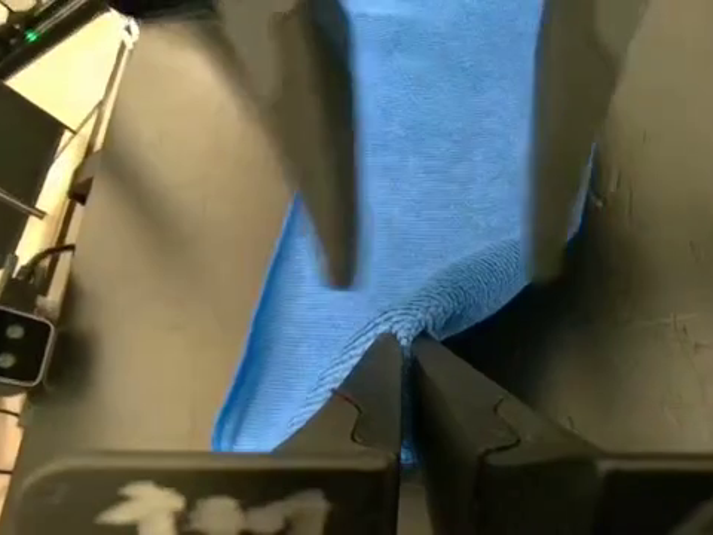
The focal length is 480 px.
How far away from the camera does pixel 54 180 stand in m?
2.288

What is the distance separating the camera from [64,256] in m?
0.336

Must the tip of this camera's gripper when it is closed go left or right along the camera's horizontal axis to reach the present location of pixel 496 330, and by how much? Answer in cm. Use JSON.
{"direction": "right", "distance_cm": 4.0}

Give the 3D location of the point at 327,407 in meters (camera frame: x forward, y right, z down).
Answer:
(0.069, -0.004, 0.020)

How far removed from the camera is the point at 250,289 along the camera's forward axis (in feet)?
0.784

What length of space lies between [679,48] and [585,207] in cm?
7.5

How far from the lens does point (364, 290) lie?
199 millimetres

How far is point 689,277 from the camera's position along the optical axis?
151 mm

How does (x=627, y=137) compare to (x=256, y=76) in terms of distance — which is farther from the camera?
(x=627, y=137)

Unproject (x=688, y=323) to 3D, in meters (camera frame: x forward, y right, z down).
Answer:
(0.146, 0.101, 0.017)

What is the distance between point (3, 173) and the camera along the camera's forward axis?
2.163 meters

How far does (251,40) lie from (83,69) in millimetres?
3177

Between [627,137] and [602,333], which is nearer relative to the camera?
[602,333]

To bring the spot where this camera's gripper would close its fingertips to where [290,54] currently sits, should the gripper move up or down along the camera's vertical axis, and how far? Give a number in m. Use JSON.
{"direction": "up", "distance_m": 0.059}

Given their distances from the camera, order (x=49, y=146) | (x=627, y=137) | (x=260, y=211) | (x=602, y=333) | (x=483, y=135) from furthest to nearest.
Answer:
(x=49, y=146), (x=260, y=211), (x=483, y=135), (x=627, y=137), (x=602, y=333)

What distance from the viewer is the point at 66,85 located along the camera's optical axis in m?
2.688

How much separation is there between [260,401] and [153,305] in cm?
11.0

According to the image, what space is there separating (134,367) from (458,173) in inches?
7.64

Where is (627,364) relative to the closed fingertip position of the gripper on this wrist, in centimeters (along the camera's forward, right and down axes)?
(4.0, 7.4, 1.1)

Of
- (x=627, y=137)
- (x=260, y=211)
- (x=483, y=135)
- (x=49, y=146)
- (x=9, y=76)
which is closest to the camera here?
(x=627, y=137)

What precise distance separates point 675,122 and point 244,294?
19.5 cm

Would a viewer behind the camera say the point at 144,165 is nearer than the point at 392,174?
No

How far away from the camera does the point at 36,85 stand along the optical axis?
2.652 metres

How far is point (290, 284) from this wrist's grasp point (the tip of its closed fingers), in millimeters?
114

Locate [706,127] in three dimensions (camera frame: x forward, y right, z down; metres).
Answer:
(0.168, 0.123, -0.049)

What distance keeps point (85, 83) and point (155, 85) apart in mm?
2702

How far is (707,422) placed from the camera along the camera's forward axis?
0.439ft
